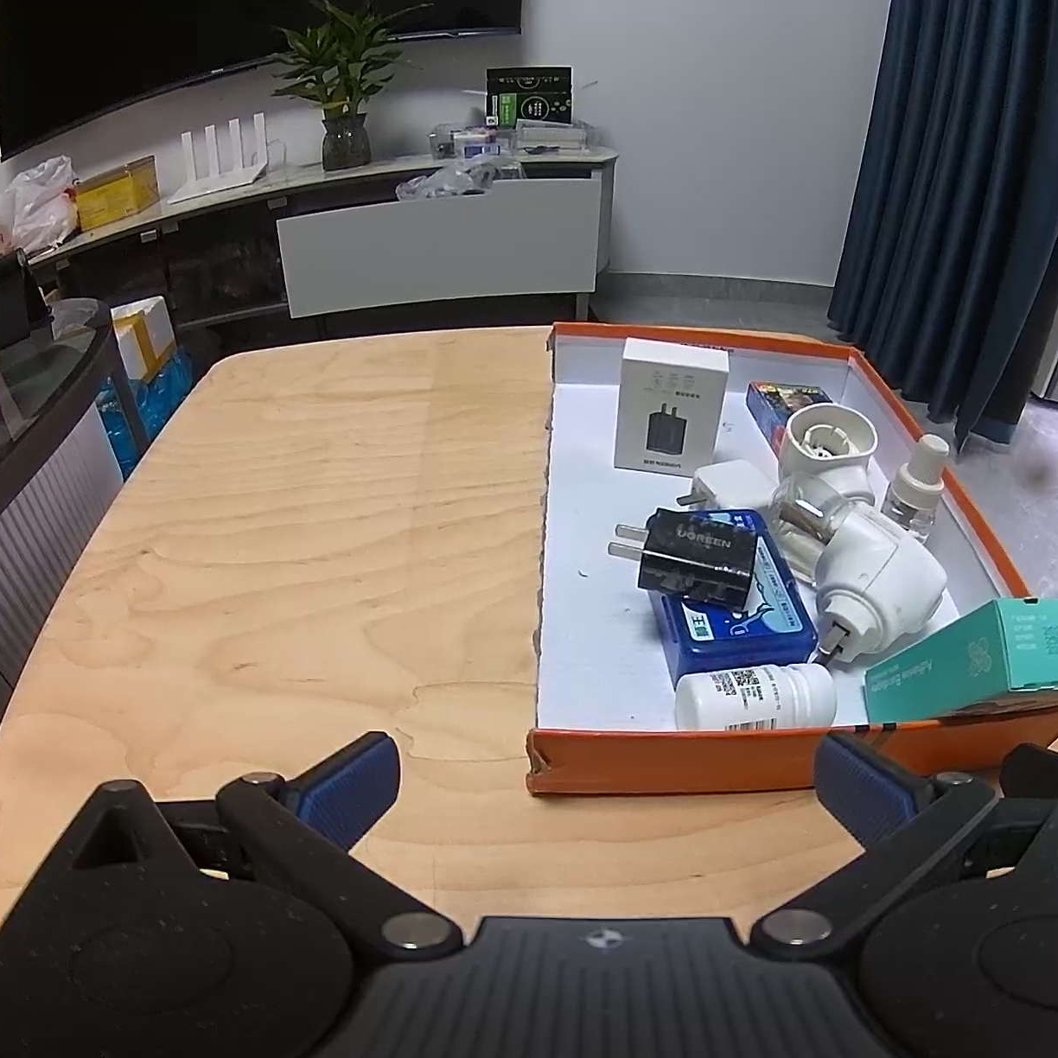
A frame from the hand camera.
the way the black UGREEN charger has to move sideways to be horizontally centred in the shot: left.
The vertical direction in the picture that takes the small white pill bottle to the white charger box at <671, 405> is up.
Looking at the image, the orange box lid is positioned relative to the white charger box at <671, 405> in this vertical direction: down.
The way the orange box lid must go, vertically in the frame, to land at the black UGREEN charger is up.
